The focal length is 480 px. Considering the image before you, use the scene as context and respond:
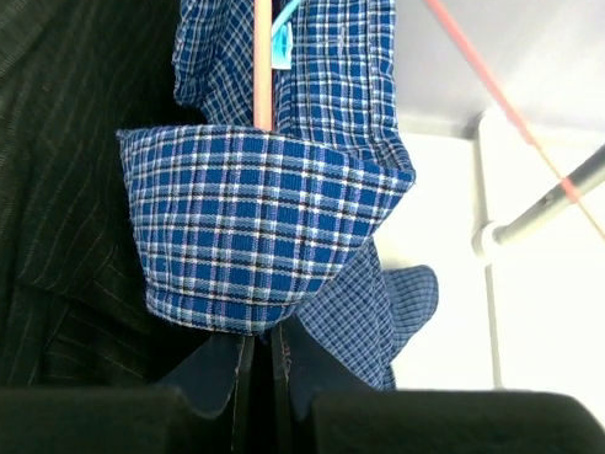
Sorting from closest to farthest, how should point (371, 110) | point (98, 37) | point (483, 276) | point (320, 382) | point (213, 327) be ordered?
1. point (320, 382)
2. point (213, 327)
3. point (371, 110)
4. point (98, 37)
5. point (483, 276)

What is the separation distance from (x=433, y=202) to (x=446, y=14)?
0.222 m

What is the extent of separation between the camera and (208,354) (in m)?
0.093

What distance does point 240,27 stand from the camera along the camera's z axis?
0.168m

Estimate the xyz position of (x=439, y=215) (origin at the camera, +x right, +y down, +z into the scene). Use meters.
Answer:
(0.172, -0.013, 0.616)

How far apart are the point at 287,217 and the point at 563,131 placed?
27.09 inches

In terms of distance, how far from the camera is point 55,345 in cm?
22.9

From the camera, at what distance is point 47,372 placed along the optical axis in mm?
225

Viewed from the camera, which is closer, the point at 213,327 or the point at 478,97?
the point at 213,327

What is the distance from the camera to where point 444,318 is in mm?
561

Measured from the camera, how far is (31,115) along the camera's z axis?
185mm

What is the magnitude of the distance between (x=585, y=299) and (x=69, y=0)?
60.8 centimetres

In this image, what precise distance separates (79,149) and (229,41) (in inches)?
3.79

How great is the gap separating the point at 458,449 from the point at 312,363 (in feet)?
0.197

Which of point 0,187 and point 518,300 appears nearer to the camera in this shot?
point 0,187

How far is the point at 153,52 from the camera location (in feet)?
0.948

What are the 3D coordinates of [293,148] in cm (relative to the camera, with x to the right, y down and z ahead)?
(-0.2, -1.8, 10.8)

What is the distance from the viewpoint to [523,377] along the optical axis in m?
0.530

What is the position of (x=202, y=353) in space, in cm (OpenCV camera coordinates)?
(-2.0, 2.5, 9.3)

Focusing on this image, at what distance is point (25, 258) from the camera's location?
7.64 inches

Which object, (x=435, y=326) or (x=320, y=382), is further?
(x=435, y=326)

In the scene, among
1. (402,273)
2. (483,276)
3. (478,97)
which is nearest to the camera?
(402,273)

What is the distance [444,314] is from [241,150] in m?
0.502
